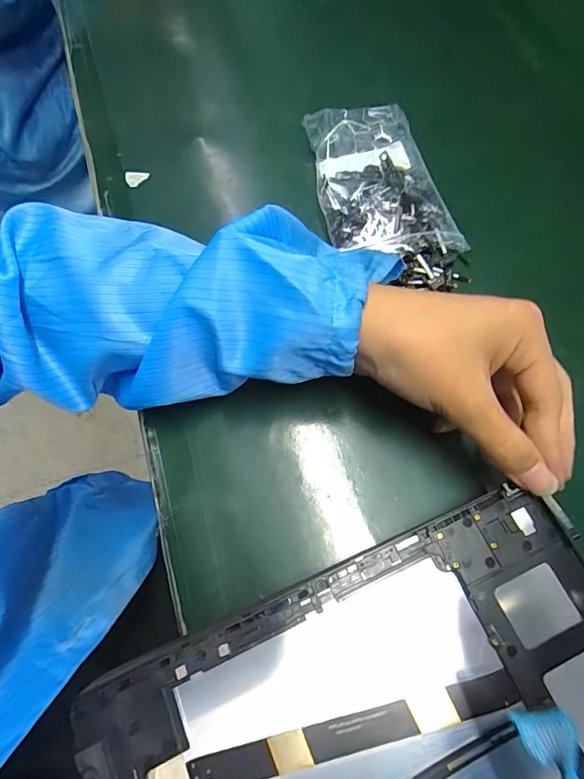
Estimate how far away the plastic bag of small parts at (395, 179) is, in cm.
31.5
